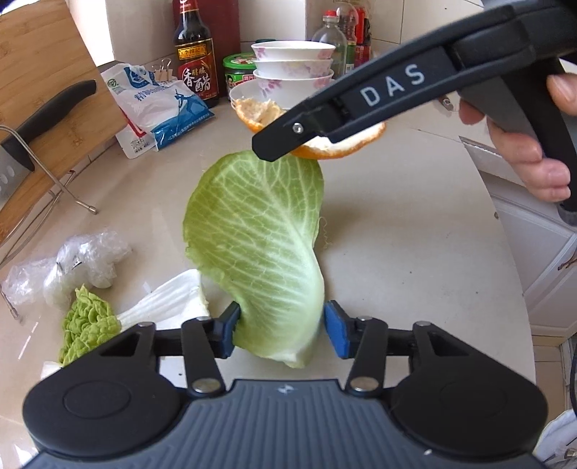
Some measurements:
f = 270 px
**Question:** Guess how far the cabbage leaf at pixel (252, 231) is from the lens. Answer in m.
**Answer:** Roughly 0.153 meters.

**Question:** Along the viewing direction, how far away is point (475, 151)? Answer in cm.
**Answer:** Somewhere near 38.2 centimeters.

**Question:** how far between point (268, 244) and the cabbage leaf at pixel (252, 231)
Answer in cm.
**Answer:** Somewhere around 1.2 centimeters.

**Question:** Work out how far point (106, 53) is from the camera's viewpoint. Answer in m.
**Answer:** Point (106, 53) sits about 0.283 meters away.

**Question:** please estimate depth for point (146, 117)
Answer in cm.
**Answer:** The camera is 30.5 centimeters from point (146, 117).

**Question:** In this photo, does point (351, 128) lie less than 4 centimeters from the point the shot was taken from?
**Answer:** no

